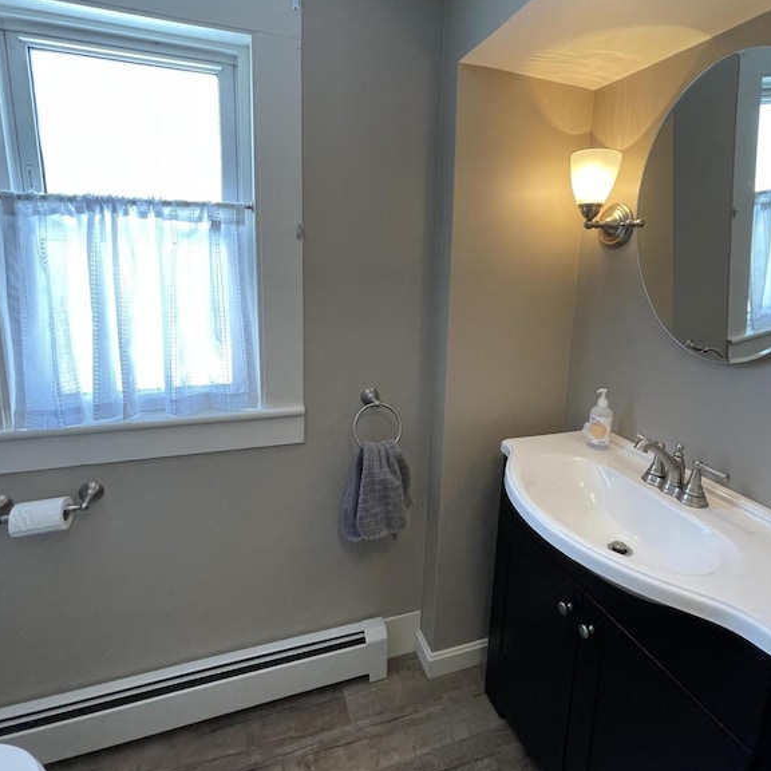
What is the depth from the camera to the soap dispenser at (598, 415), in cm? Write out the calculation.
Opposite edges: (604, 388), (594, 447)
Actual size across the line of sight ≈ 18.0 cm
Apparent size = √((604 - 594)² + (447 - 388)²) = 60 px
Focal length ≈ 460 px
Distance = focal length × actual size / apparent size = 460 × 18.0 / 60 = 138.0 cm
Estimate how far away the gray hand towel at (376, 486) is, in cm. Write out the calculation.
Opposite edges: (375, 442), (375, 542)
Actual size across the line of sight ≈ 32.2 cm
Apparent size = 542 - 442 = 100 px
Distance = focal length × actual size / apparent size = 460 × 32.2 / 100 = 148.1 cm
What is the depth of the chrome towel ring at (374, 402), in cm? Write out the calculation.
Opposite edges: (361, 392), (361, 442)
Actual size across the line of sight ≈ 16.4 cm
Apparent size = 442 - 392 = 50 px
Distance = focal length × actual size / apparent size = 460 × 16.4 / 50 = 150.9 cm
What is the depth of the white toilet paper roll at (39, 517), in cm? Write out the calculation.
Opposite edges: (6, 526), (71, 516)
Actual size across the line of sight ≈ 16.8 cm
Apparent size = √((71 - 6)² + (526 - 516)²) = 66 px
Distance = focal length × actual size / apparent size = 460 × 16.8 / 66 = 117.1 cm
